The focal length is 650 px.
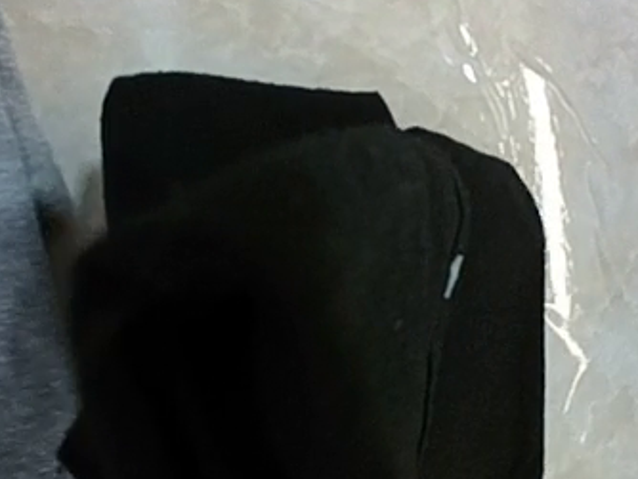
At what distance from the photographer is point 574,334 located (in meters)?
0.298

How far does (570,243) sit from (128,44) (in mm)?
216

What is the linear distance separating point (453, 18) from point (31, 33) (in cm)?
17.8

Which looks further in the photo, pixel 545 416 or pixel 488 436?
pixel 545 416

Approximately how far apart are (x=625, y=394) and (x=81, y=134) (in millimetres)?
289

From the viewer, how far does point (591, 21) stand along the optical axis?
0.298m

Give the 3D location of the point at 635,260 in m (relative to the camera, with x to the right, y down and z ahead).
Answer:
(0.163, 0.010, 0.309)

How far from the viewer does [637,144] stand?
1.009ft

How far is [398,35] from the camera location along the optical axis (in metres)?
0.267

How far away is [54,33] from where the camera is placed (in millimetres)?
226

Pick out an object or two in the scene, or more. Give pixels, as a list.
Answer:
- black garment [306, 418]

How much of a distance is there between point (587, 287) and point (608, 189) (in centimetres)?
5.0

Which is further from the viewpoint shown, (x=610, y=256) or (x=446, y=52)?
(x=610, y=256)

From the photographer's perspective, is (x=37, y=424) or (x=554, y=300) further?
(x=554, y=300)

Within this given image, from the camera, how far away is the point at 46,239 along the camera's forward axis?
219 mm

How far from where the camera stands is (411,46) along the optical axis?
0.881 ft

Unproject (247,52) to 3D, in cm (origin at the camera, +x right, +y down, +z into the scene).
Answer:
(-2.8, -7.4, 24.8)

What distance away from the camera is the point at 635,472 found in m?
0.316
